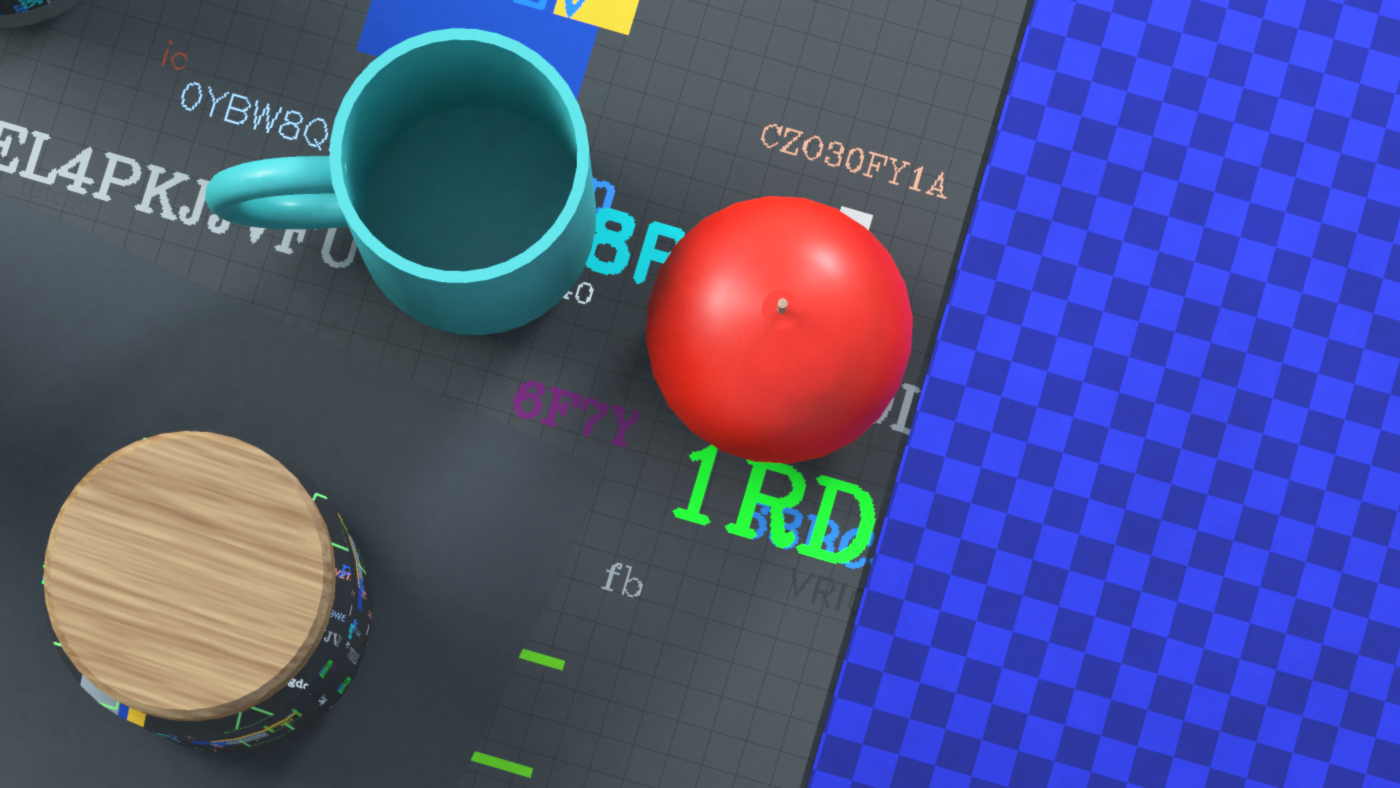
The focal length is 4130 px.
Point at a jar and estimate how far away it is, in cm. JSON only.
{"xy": [207, 591], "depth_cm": 104.3}
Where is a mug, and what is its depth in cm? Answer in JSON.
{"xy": [444, 181], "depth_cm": 115.8}
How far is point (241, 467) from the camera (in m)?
1.048
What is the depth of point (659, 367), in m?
1.110
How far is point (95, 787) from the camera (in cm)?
113.7
